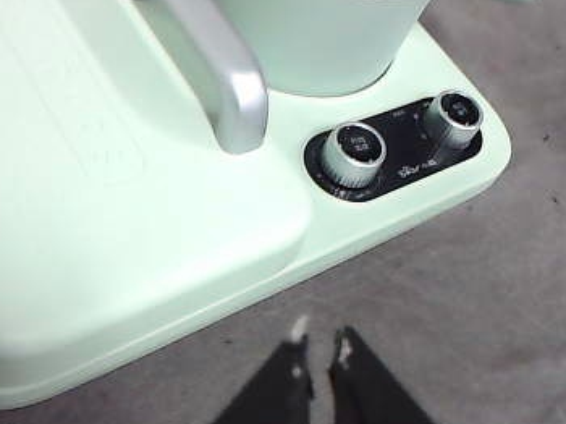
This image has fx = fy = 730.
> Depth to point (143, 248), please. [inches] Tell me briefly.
Judging by eye, point (143, 248) is 12.2 inches from the camera.
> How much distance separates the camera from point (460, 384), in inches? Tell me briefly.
The z-distance from the camera to point (460, 384) is 16.7 inches.
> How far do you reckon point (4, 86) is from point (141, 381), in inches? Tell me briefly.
Going straight from point (4, 86) to point (141, 381) covers 6.0 inches.
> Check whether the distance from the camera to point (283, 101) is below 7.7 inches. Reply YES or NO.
NO
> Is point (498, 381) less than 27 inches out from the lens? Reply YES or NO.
YES
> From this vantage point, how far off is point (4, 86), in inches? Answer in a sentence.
In this image, the depth of point (4, 86) is roughly 13.1 inches.
